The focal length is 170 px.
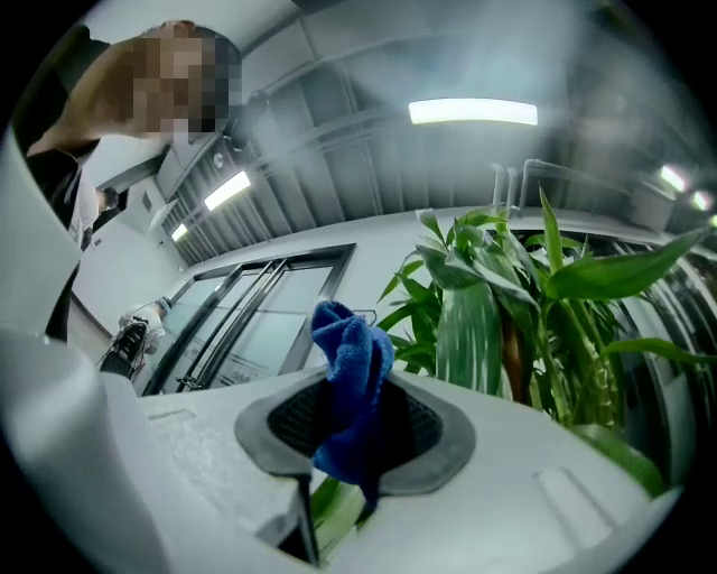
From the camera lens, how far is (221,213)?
8.126ft

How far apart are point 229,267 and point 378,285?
8.223ft

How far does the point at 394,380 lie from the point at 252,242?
355.3 cm

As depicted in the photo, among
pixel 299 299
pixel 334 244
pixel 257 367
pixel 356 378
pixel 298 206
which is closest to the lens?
pixel 356 378

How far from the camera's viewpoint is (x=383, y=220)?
1.879 metres

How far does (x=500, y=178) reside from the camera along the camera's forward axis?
1073mm

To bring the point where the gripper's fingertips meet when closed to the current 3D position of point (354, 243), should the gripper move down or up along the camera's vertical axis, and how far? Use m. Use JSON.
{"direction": "up", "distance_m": 0.438}

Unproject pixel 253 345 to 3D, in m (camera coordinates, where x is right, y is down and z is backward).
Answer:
(-0.769, 0.435, -1.058)

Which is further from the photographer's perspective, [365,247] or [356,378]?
[365,247]

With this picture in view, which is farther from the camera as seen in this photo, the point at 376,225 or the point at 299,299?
the point at 376,225

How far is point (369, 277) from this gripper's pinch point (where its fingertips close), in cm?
105.0

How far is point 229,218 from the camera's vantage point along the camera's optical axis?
252.7cm

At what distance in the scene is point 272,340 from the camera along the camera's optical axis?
3.426ft

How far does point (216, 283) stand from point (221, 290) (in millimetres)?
571

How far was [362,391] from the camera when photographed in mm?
80

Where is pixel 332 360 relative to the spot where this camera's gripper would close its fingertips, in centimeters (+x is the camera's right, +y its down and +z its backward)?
(-1.0, -0.9, 1.4)

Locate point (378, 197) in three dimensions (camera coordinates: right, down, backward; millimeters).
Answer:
(202, -1034, -1867)

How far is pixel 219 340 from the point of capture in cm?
112.5

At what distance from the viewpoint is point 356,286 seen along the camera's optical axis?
1119mm

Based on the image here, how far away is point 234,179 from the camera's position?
1.709 m

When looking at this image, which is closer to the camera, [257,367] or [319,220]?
[257,367]

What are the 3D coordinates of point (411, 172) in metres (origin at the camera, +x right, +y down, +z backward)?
(0.550, -1.229, -1.599)

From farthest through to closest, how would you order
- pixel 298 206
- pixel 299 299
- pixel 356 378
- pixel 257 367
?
1. pixel 298 206
2. pixel 299 299
3. pixel 257 367
4. pixel 356 378

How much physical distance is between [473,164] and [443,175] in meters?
0.350

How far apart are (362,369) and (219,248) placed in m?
4.568

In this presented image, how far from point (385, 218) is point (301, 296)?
1.314 meters

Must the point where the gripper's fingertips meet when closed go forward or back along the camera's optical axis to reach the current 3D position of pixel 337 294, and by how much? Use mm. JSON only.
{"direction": "forward", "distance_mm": 1008}
